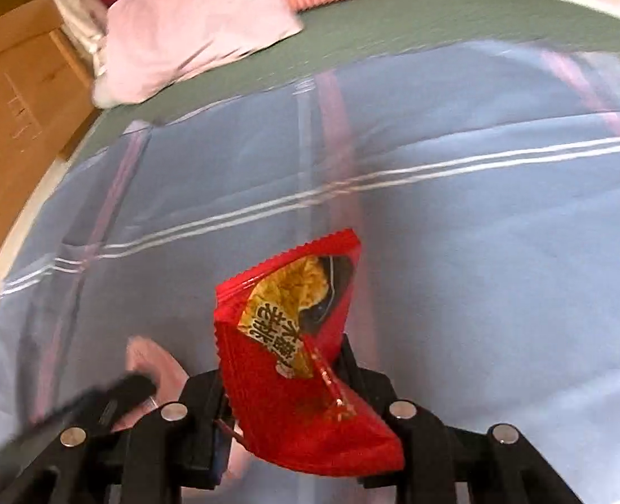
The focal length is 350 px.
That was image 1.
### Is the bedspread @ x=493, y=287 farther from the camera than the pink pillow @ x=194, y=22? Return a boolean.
false

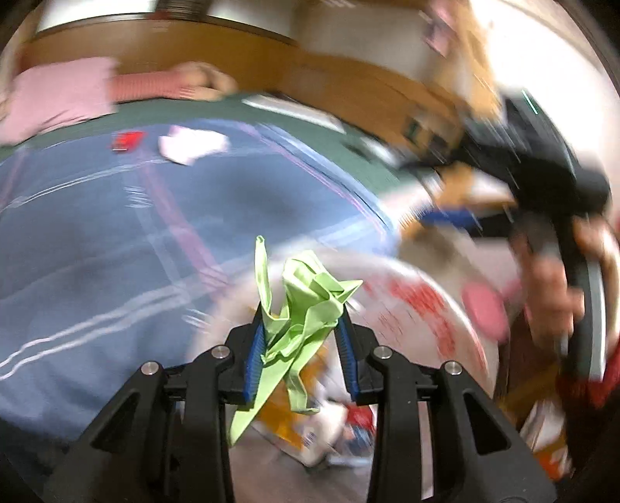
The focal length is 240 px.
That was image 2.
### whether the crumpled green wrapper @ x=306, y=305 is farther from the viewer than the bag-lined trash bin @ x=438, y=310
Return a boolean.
false

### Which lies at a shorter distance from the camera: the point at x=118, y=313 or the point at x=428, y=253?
the point at x=118, y=313

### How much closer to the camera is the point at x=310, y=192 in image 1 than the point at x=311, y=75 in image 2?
107.5 centimetres

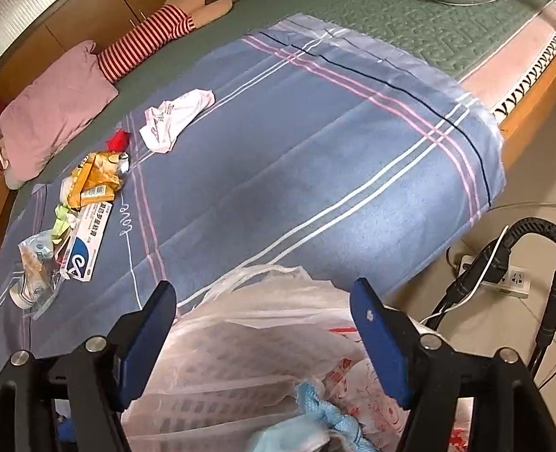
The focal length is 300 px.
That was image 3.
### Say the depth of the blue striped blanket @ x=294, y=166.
32.6 centimetres

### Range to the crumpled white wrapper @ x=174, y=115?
43.9 centimetres

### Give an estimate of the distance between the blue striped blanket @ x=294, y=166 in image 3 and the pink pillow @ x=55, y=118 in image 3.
94.7 centimetres

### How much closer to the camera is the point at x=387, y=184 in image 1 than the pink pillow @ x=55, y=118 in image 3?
44.1 centimetres

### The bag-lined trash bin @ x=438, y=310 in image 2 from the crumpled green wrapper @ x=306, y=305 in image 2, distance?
21.0 centimetres

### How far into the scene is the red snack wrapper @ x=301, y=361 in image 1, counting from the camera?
8.1 centimetres

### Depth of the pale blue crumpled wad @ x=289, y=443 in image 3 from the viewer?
24.8 centimetres

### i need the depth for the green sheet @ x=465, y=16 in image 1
52.8 centimetres

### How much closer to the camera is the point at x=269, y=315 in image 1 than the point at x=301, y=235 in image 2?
26.4 centimetres

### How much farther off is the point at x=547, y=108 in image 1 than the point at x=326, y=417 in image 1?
23.3 centimetres

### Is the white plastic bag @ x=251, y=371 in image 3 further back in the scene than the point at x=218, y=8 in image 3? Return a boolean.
false

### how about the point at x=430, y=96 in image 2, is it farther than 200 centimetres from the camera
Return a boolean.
false

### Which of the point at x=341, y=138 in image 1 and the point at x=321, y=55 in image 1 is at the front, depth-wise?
the point at x=341, y=138 in image 1

